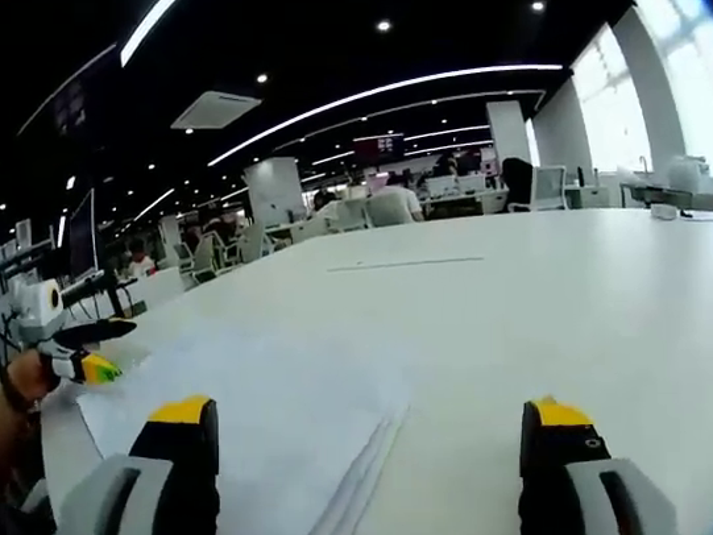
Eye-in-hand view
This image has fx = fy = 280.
Range to the point at (332, 386)? In centimetres, please. Reply in plain English. Estimated at 18.7 cm.
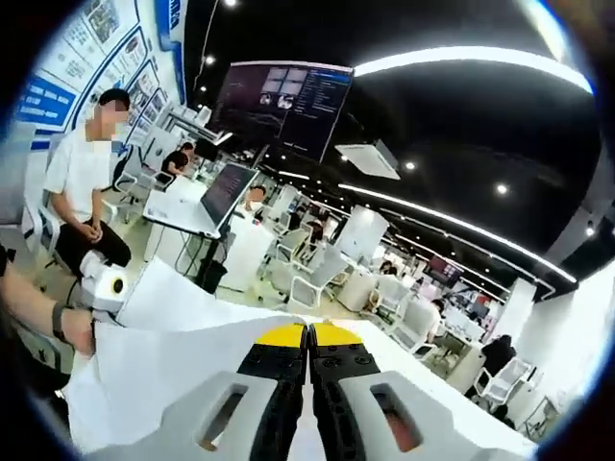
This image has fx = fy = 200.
Range to the point at (335, 260)? In centimetres, please. Reply in plain English. Estimated at 224.7 cm.
